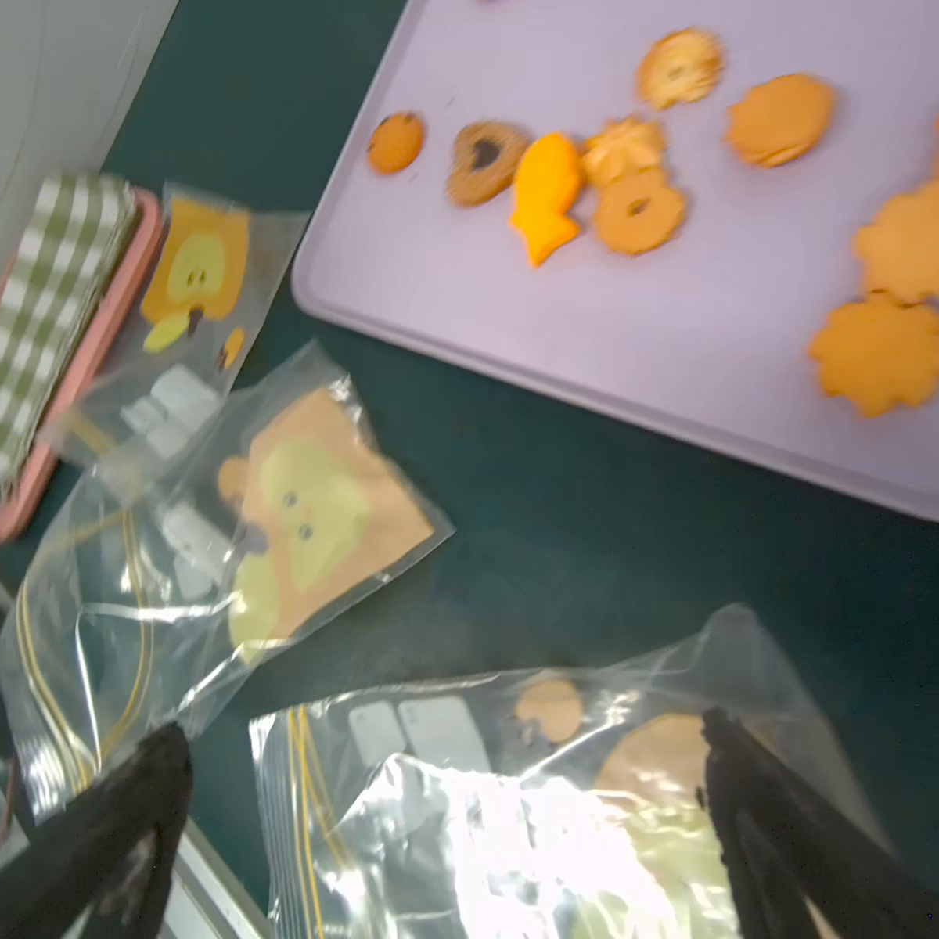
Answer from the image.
Under the rule 'ignore the orange cookie at (x=882, y=350) unless it is the farther of it and the round cookie at (x=491, y=145) from the lens', is the orange cookie at (x=882, y=350) ignored?
yes
Suppose the round cookie at (x=491, y=145) is rotated so it points at the orange cookie at (x=882, y=350). Does it then point left or right in the camera's view?
right
If a waterline drawn on the image rose steadily from its bottom edge, which of the orange cookie at (x=882, y=350) or the round cookie at (x=491, y=145) would it reach first?
the orange cookie
Turned upside down by a half turn, would the image show the orange cookie at (x=882, y=350) in its left half?
yes
